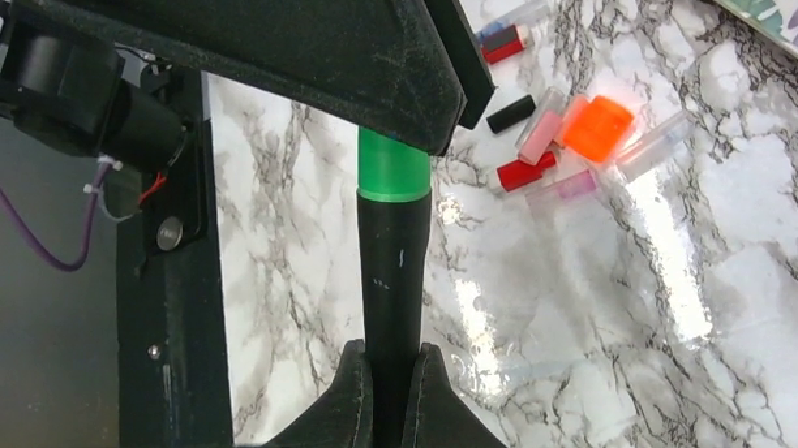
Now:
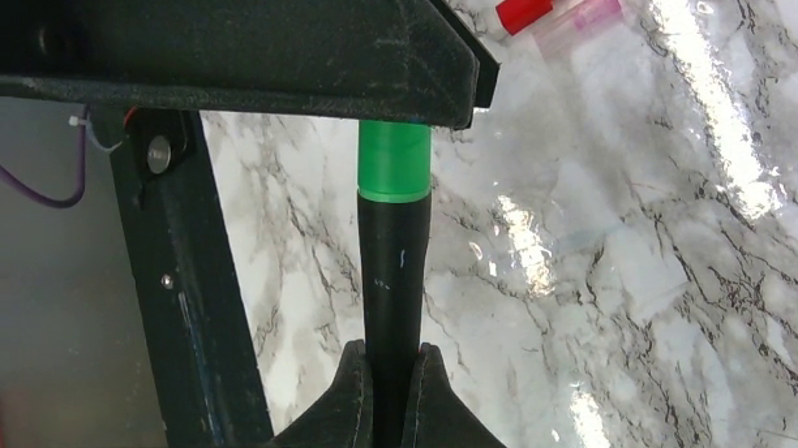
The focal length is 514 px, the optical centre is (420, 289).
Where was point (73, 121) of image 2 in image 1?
[87, 189]
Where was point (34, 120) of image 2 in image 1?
[44, 179]
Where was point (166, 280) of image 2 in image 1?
[153, 351]
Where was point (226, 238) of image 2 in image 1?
[222, 320]
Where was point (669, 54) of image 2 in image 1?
[631, 229]
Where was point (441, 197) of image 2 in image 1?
[433, 314]
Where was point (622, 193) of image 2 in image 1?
[588, 334]
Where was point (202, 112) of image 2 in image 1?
[219, 199]
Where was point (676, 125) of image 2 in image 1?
[633, 286]
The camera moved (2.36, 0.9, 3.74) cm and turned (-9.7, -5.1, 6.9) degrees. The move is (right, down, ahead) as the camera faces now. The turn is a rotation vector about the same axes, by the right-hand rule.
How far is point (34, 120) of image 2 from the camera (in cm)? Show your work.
Same point in image 1: (44, 179)
Lens distortion: small
Corrected for the turn = (44, 179) rotated by (9.7, 5.1, -6.9) degrees = (81, 137)
Parallax in x = 81 - 34 = 47 px
Pixels from centre = 81 - 420 = -339 px
Depth = (focal length × move right - pixels from centre × move ahead) / parallax = (514 × 2.36 - (-339) × 3.74) / 47 = (1213.04 - (-1267.86)) / 47 = 2480.9 / 47 = 52.8 cm
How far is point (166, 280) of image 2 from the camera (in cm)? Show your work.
Same point in image 1: (153, 351)
Lens distortion: small
Corrected for the turn = (153, 351) rotated by (9.7, 5.1, -6.9) degrees = (215, 290)
Parallax in x = 215 - 166 = 49 px
Pixels from centre = 215 - 420 = -205 px
Depth = (focal length × move right - pixels from centre × move ahead) / parallax = (514 × 2.36 - (-205) × 3.74) / 49 = (1213.04 - (-766.7)) / 49 = 1979.74 / 49 = 40.4 cm
